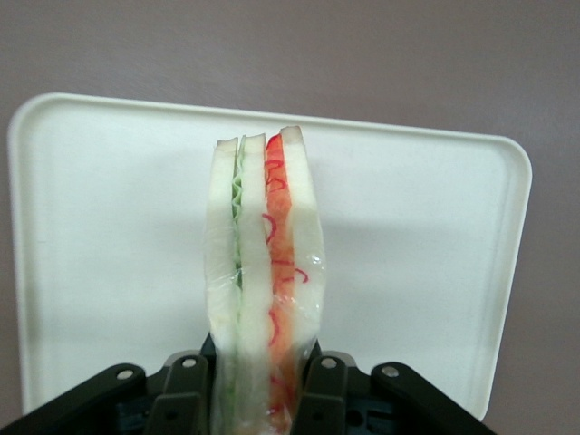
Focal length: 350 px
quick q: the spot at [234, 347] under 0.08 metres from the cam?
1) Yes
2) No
2
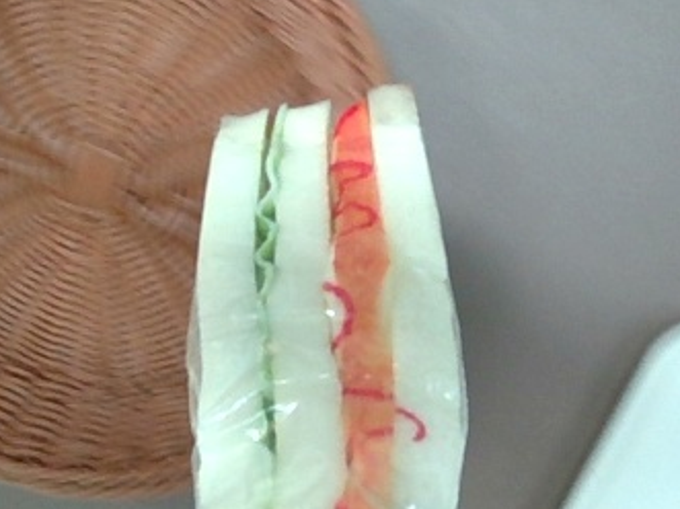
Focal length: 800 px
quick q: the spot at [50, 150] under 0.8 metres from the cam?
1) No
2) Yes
2
